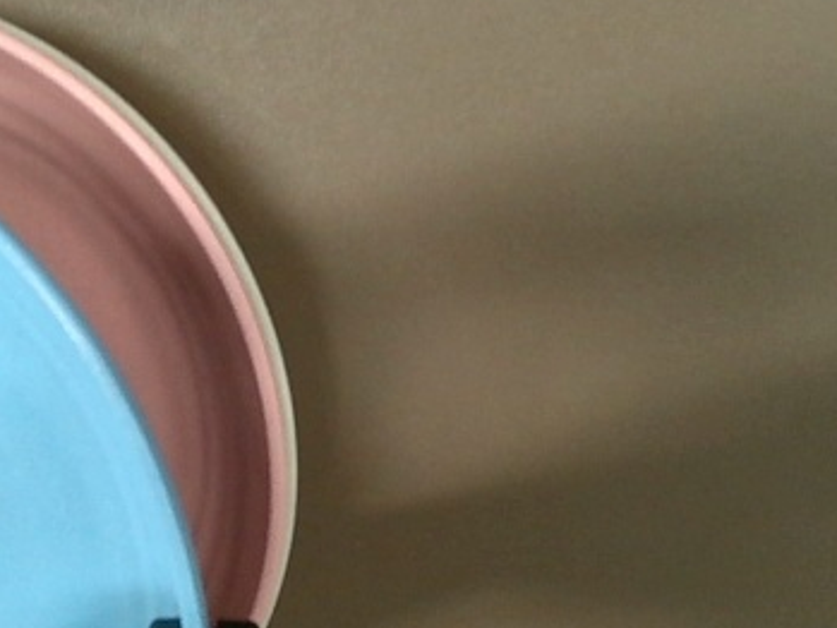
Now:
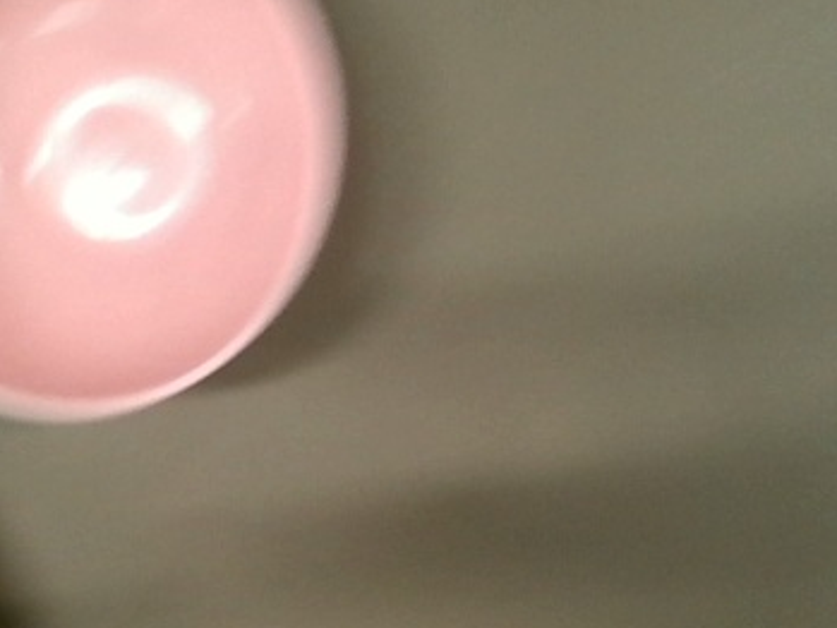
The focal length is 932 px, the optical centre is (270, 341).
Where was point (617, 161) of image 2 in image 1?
out of view
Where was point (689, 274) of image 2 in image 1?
out of view
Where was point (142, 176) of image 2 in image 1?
out of view
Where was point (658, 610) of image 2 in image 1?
out of view
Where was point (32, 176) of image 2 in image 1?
out of view
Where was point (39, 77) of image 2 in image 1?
out of view
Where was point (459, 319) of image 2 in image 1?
out of view
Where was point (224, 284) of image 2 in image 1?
out of view
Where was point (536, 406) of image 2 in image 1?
out of view
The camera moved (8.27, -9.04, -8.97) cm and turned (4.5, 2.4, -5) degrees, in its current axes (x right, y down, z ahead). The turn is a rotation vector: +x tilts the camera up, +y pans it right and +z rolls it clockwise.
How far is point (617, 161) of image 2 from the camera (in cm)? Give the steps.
Match in image 1: out of view, so can't triangulate
Depth ≈ 26.4 cm
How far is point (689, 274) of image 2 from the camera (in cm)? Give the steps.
Match in image 1: out of view, so can't triangulate
Depth ≈ 26.5 cm
